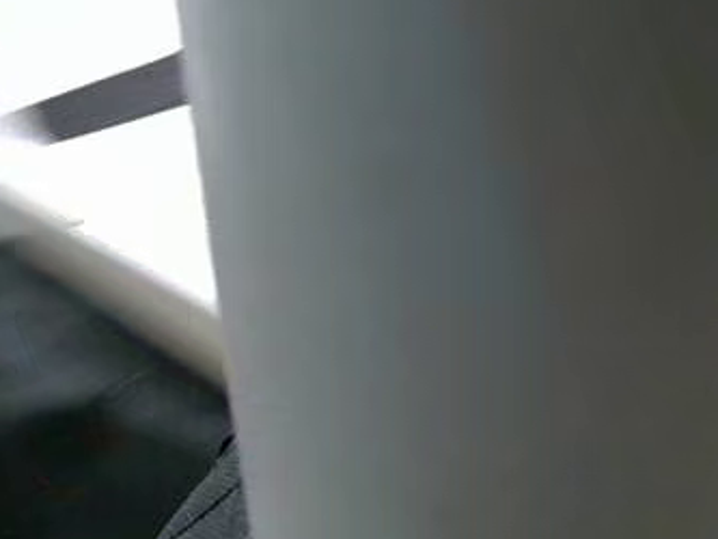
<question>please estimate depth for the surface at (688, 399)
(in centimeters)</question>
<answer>The depth is 4.5cm.</answer>
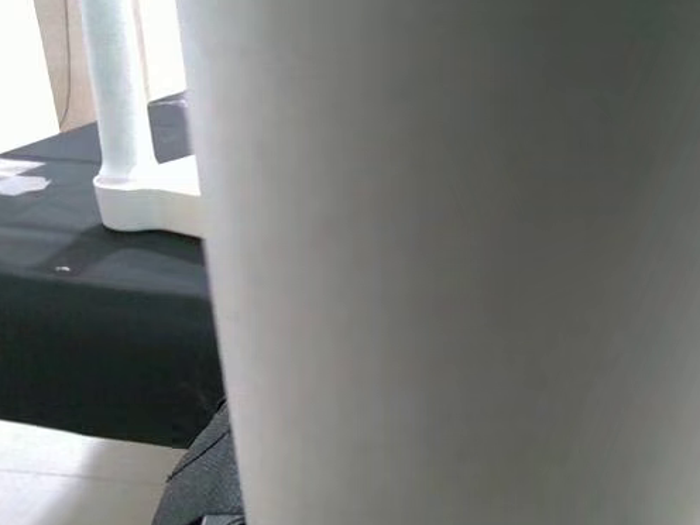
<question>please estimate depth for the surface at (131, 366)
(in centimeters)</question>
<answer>The depth is 35.7cm.</answer>
